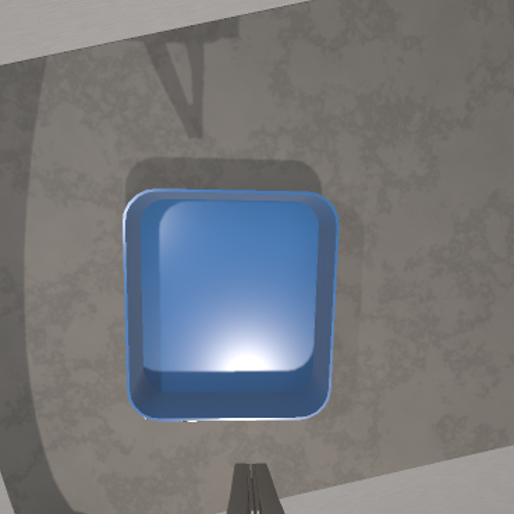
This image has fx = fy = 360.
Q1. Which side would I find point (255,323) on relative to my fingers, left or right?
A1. right

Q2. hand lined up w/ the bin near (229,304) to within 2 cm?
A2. Yes.

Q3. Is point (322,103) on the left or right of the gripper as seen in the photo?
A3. right

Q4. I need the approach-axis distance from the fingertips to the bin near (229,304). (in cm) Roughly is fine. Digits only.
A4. 32

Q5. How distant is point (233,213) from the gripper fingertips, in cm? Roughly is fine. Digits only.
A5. 34

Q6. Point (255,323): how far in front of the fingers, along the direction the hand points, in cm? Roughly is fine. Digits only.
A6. 32

